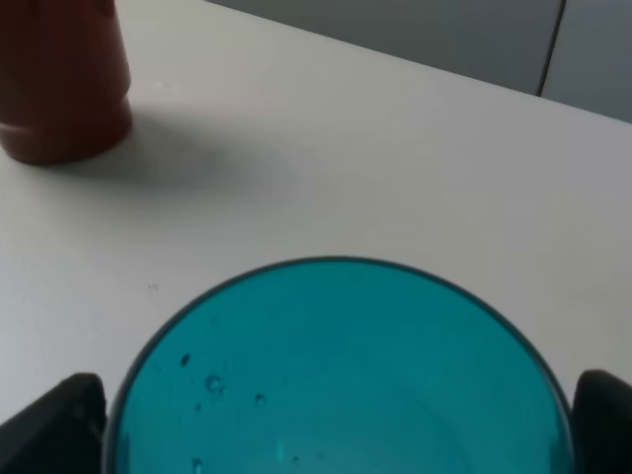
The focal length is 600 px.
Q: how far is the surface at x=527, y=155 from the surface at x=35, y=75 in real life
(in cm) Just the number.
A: 23.9
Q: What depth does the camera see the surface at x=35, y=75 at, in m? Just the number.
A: 0.270
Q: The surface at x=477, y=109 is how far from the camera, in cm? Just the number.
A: 34.5
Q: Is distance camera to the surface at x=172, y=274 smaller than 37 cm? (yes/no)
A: yes
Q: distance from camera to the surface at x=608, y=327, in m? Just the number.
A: 0.228
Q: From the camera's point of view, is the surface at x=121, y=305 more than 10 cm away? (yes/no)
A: yes
